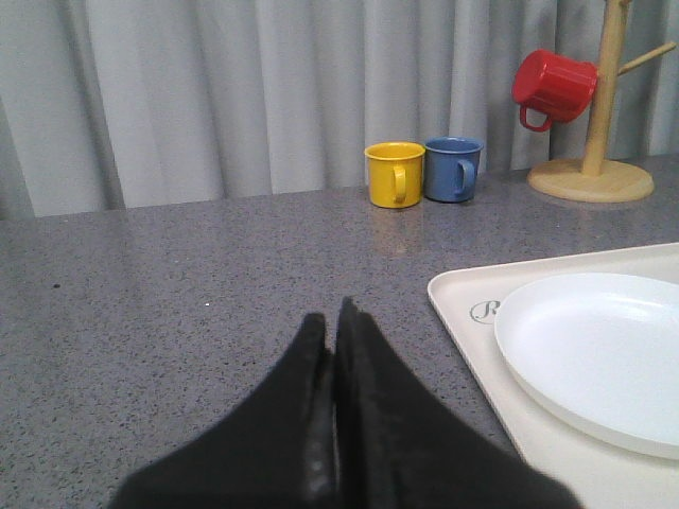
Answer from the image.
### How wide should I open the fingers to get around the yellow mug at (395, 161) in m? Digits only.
0.065

